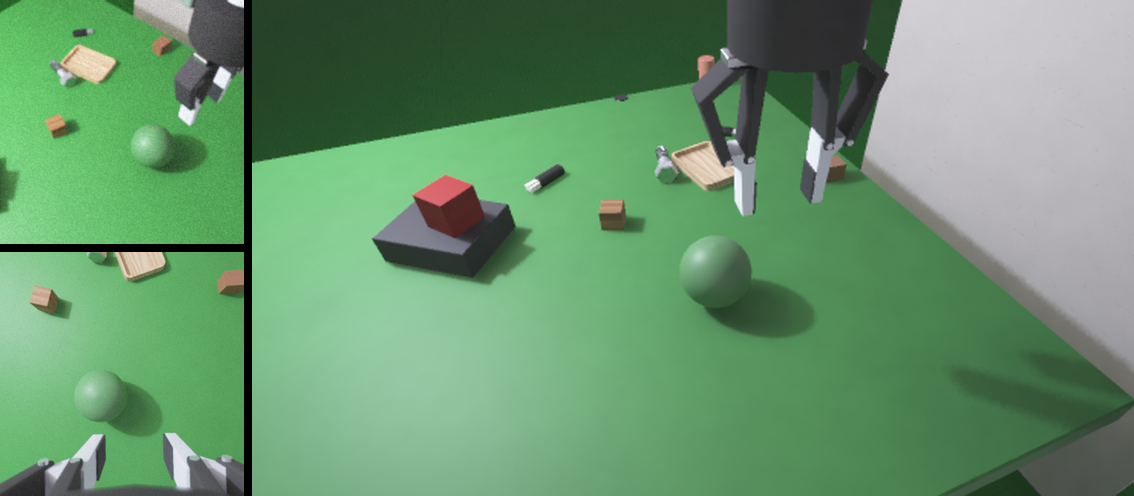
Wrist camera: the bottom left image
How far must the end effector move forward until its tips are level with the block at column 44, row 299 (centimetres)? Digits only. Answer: 10.5
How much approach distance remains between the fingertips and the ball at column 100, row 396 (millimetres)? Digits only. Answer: 63
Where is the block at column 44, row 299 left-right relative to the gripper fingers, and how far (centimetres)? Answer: left: 12.2
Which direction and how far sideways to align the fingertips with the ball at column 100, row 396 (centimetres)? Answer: left: 3.7
